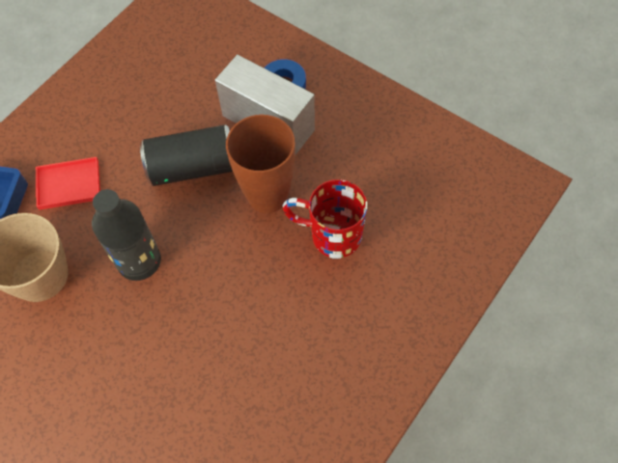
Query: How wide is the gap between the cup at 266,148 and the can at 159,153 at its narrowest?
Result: 19 millimetres
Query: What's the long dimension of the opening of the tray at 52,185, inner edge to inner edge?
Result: 83 millimetres
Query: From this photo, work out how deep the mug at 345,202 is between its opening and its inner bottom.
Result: 86 millimetres
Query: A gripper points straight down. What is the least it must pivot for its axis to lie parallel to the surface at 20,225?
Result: 7 deg
